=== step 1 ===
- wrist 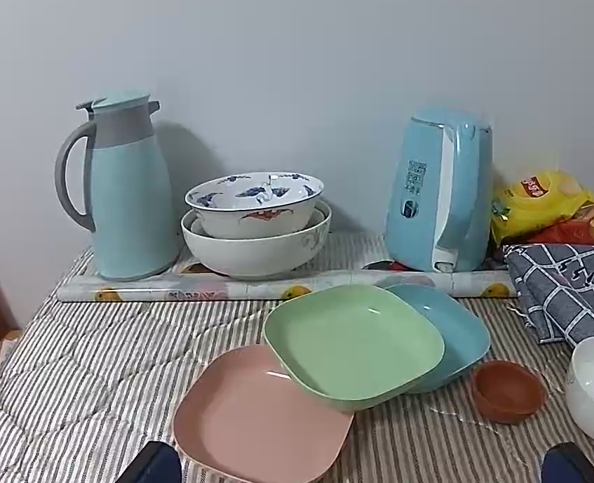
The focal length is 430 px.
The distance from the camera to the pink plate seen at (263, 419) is thirty-five centimetres.
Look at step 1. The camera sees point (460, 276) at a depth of fifty centimetres.
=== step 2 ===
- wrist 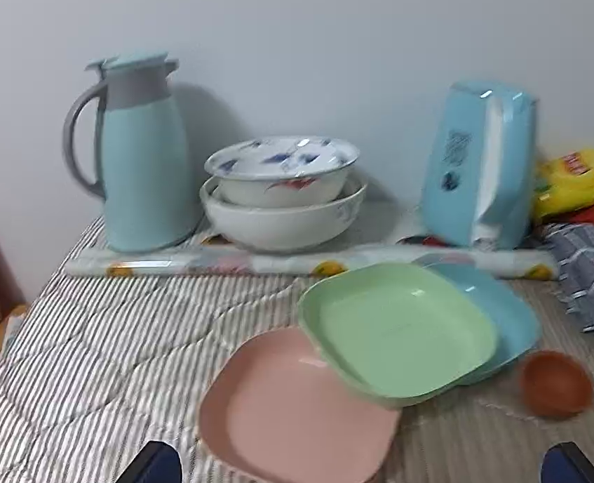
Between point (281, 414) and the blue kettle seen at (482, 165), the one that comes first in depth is point (281, 414).
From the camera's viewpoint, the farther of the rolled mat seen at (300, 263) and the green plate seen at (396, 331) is the rolled mat.
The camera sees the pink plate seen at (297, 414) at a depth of thirty-two centimetres.
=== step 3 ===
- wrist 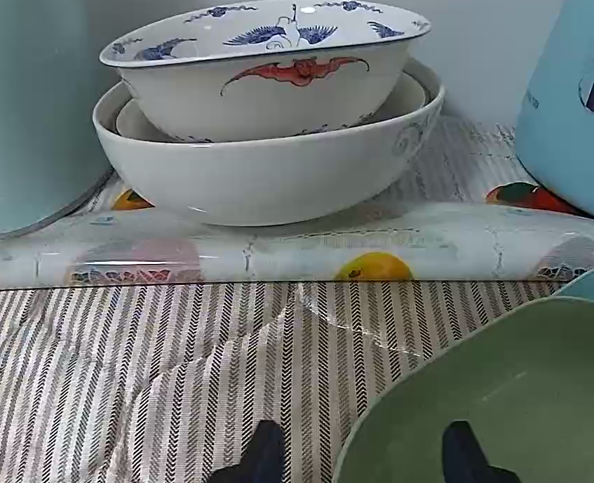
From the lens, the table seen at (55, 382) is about eighteen centimetres away.
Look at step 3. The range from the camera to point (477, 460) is eight centimetres.
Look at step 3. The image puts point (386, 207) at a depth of twenty-four centimetres.
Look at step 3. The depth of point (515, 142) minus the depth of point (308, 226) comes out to seven centimetres.
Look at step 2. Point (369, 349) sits thirty-three centimetres from the camera.
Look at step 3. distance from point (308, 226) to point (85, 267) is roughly twelve centimetres
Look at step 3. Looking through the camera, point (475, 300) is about twenty centimetres away.
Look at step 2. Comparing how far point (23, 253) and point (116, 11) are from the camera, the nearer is point (116, 11).
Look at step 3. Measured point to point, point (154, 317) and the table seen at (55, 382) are six centimetres apart.
